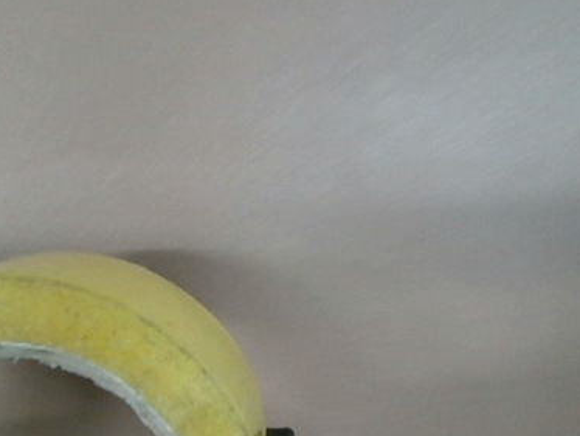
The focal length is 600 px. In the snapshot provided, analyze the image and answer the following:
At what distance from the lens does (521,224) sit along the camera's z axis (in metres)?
0.224

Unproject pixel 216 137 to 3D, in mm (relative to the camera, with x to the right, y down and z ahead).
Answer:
(-25, -28, 207)

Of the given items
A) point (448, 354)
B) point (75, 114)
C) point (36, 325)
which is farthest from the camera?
point (448, 354)

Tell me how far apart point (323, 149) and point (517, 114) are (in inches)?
2.89

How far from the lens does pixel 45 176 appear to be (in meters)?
0.199

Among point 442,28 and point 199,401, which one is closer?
point 199,401

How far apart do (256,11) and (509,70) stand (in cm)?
9.4

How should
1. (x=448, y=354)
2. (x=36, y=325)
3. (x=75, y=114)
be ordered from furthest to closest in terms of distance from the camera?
1. (x=448, y=354)
2. (x=75, y=114)
3. (x=36, y=325)

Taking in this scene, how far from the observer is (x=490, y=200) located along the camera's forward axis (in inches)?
8.75

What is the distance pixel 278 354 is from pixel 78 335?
10.8 cm

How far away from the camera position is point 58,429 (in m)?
0.200

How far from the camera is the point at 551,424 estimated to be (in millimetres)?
227

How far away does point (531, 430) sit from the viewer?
0.743ft

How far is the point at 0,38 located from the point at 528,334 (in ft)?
0.700

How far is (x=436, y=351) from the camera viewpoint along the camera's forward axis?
0.723 ft

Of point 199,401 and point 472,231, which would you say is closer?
point 199,401

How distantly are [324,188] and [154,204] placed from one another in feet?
0.195

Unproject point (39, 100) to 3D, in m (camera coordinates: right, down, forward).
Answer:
(-0.084, -0.039, 0.199)

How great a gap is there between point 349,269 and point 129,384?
114 millimetres

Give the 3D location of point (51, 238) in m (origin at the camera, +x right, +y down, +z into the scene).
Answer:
(-0.080, 0.007, 0.200)

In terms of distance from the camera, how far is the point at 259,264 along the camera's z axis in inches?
8.28

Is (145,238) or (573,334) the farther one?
(573,334)

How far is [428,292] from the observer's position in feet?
0.720
